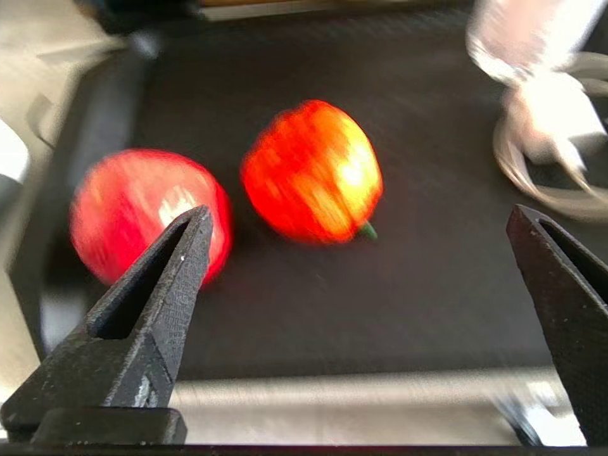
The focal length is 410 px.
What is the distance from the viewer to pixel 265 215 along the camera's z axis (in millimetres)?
238

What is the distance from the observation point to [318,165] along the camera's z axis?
22.0cm

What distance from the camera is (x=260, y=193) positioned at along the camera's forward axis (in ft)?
0.763

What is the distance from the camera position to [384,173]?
282 mm

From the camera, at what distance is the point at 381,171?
28.2 centimetres

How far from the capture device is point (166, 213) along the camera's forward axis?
0.227 m

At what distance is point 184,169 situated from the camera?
24.6cm

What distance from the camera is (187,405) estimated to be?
238 mm

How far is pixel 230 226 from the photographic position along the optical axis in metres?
0.276
